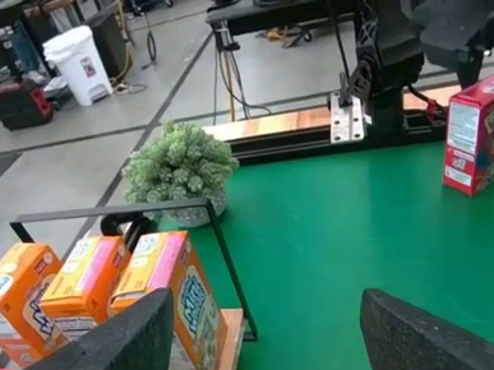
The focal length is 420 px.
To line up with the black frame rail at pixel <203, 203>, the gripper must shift left.
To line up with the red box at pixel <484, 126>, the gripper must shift right.
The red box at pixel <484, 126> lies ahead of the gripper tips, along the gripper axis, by 359 mm.
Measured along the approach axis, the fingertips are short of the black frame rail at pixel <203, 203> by 214 mm.
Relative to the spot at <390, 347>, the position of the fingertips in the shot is higher.
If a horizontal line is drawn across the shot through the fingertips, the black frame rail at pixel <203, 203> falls above it.
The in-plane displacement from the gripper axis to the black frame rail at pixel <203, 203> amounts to 32 mm to the left and 32 mm down.
